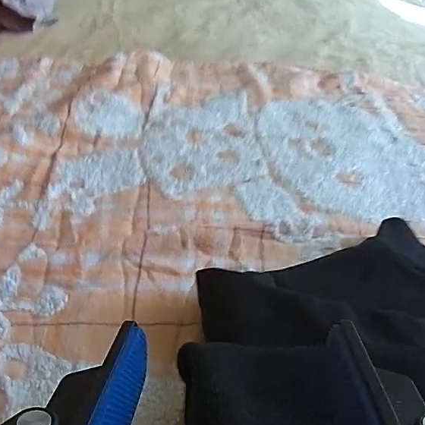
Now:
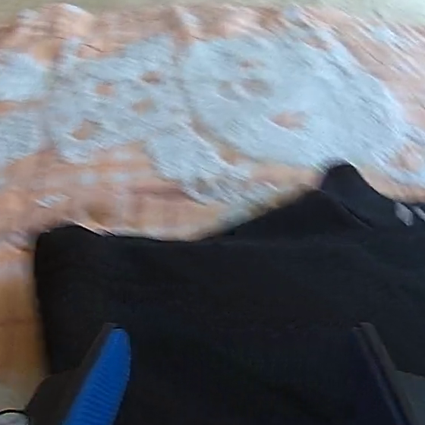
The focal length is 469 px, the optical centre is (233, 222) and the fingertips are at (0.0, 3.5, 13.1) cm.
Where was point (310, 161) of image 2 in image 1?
[367, 214]
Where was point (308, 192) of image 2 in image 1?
[367, 239]
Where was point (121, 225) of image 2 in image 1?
[222, 255]
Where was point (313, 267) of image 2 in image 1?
[376, 298]
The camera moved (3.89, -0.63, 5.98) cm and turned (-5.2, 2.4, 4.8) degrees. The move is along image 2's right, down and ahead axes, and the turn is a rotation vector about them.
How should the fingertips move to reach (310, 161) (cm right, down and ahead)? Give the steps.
Same point in image 1: (367, 214)
Lens distortion: too large to triangulate
Estimated depth ≈ 30.7 cm
Right of the camera = (x - centre x) * depth / focal length = (310 - 233) * 30.7 / 469 = 5.0 cm
Down from the camera = (y - centre y) * depth / focal length = (161 - 222) * 30.7 / 469 = -4.0 cm
From the fingertips = (right, down, depth) - fingertips = (5.0, -4.0, 30.7) - (0.0, 3.5, 13.1) = (5.0, -7.5, 17.6) cm
Between the fingers? no
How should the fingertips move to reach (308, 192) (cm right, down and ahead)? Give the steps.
Same point in image 1: (367, 239)
Lens distortion: too large to triangulate
Estimated depth ≈ 24.6 cm
Right of the camera = (x - centre x) * depth / focal length = (308 - 233) * 24.6 / 469 = 3.9 cm
Down from the camera = (y - centre y) * depth / focal length = (192 - 222) * 24.6 / 469 = -1.6 cm
From the fingertips = (right, down, depth) - fingertips = (3.9, -1.6, 24.6) - (0.0, 3.5, 13.1) = (3.9, -5.1, 11.5) cm
Between the fingers? no
